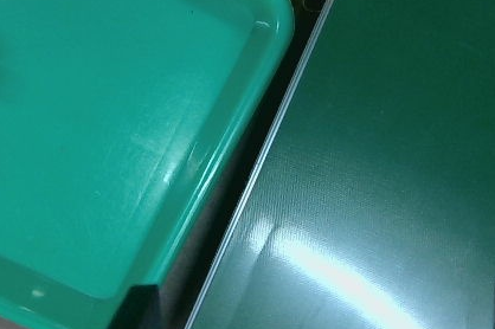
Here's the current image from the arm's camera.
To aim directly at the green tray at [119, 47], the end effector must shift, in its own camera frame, up.
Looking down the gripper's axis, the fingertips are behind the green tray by 16.9 cm.
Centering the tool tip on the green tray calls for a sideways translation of 10.8 cm to the left.
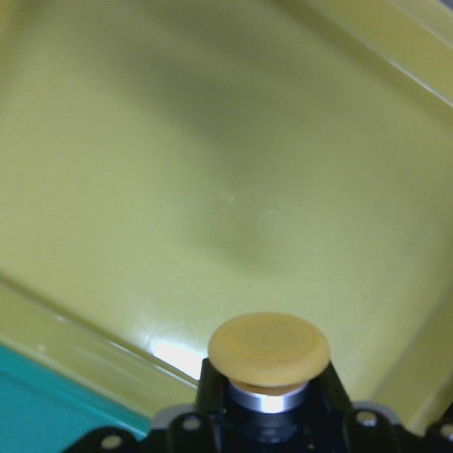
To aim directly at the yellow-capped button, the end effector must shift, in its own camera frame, up.
